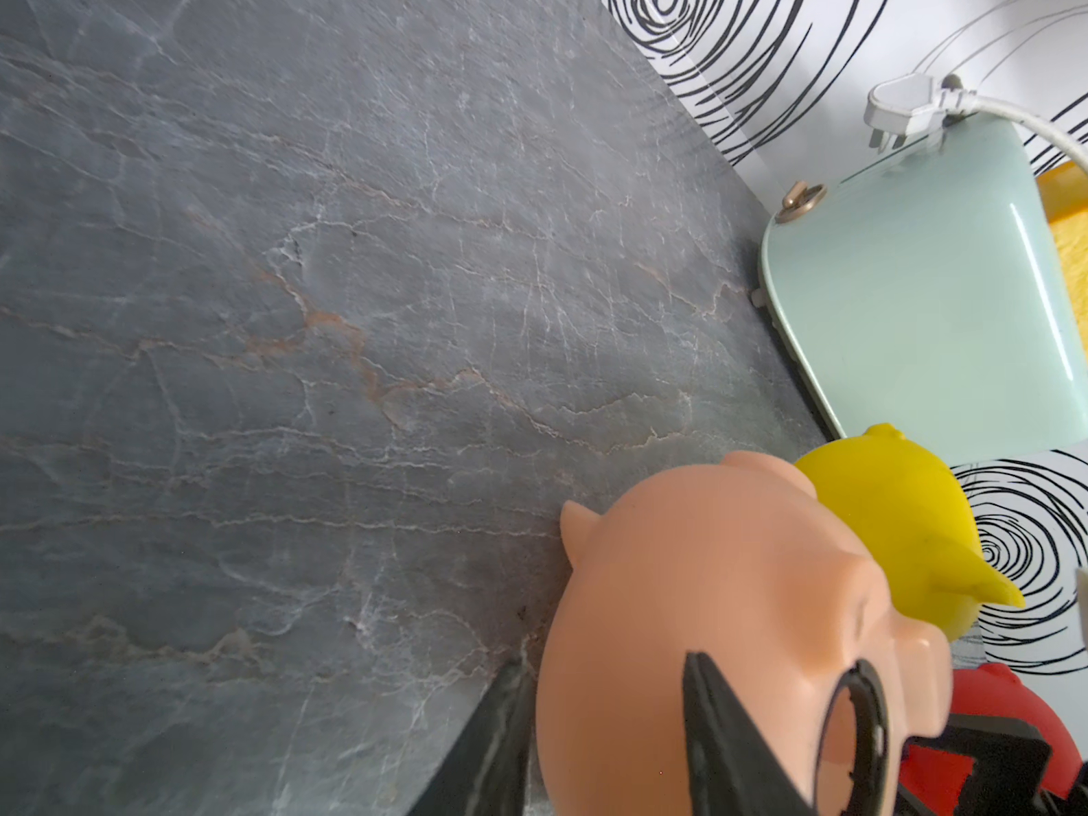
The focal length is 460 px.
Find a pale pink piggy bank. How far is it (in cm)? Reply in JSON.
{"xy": [716, 563], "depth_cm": 11.2}
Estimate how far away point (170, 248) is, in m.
0.12
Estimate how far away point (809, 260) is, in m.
0.32
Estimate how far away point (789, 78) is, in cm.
38.6
